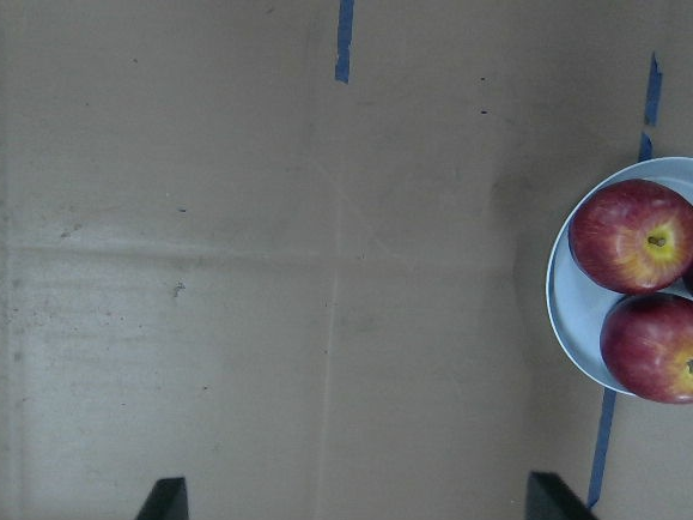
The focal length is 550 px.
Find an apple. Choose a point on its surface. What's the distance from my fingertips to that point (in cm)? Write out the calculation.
Where the fingertips would meet: at (354, 492), depth ≈ 16.0 cm
Apple: at (630, 234), depth ≈ 36.4 cm
Ahead = object depth - fingertip depth = 36.4 - 16.0 = 20.4 cm
Right of the fingertips ≈ 19.6 cm
Down from the fingertips ≈ -9.3 cm
Distance = √(ahead² + right² + down²) = √(20.4² + 19.6² + (-9.3)²) = 29.8 cm
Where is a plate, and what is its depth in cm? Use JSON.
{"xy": [579, 304], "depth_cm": 43.7}
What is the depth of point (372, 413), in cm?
45.1
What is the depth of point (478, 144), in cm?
42.1
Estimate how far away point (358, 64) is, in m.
0.411
